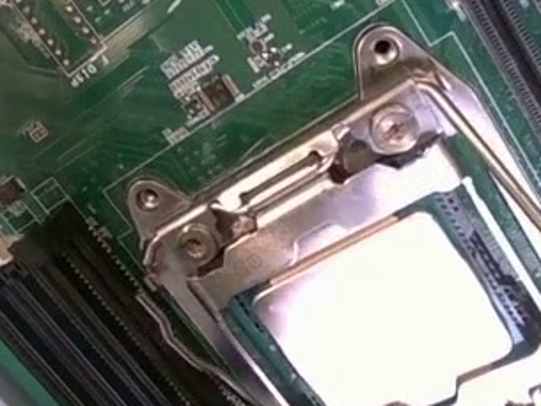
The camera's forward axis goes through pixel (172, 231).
pos of the flat pale square cpu relative to cam, x forward, y right, z down, in cm
Answer:
(14.2, 4.4, 1.6)
